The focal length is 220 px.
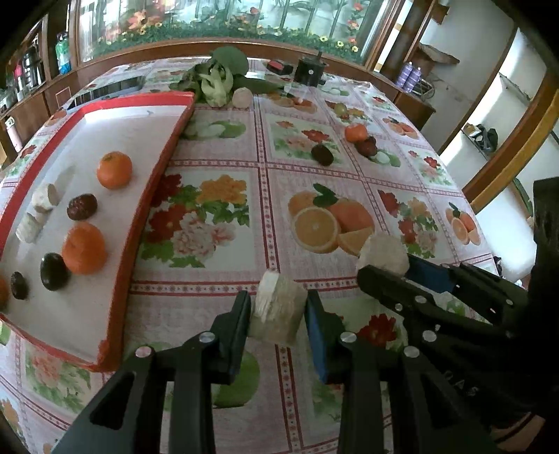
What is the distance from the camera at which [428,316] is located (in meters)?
0.079

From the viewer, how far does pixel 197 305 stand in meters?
0.130

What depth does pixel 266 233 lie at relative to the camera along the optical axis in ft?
0.553

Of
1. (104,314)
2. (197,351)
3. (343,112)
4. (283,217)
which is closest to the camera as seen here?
(197,351)

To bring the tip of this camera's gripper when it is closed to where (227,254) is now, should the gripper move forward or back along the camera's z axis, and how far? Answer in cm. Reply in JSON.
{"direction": "forward", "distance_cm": 2.2}

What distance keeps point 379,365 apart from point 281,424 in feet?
0.281

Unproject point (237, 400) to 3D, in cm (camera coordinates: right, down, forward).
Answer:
(-2.4, 9.8, 10.4)

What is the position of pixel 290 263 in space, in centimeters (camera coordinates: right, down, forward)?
(1.1, 1.7, 16.1)

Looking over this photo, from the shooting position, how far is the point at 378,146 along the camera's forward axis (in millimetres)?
296

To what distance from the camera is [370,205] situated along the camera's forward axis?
215mm

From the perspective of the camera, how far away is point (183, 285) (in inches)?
5.28

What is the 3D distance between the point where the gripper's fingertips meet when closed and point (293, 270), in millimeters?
33

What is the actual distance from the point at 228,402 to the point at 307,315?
0.251 ft

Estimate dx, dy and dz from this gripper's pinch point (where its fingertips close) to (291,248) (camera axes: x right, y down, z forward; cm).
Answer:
(1.2, -2.9, 3.7)

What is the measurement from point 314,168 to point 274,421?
0.233m

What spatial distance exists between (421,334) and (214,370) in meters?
0.087

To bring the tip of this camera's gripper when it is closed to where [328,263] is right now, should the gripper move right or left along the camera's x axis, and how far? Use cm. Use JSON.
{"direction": "right", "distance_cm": 4.3}

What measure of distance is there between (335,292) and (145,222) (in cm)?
15.9

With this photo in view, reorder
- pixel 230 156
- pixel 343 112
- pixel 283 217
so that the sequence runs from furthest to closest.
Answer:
pixel 343 112 > pixel 230 156 > pixel 283 217

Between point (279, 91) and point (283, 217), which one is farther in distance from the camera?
point (279, 91)

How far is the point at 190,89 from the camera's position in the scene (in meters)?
0.242

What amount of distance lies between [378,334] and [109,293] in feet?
0.671

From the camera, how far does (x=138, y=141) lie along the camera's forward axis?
0.620 feet

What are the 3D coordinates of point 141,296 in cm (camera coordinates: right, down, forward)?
(-9.2, 3.8, 12.2)

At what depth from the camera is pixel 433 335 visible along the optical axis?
0.222 ft

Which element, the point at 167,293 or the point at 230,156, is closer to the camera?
the point at 167,293

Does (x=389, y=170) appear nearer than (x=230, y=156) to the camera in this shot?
No
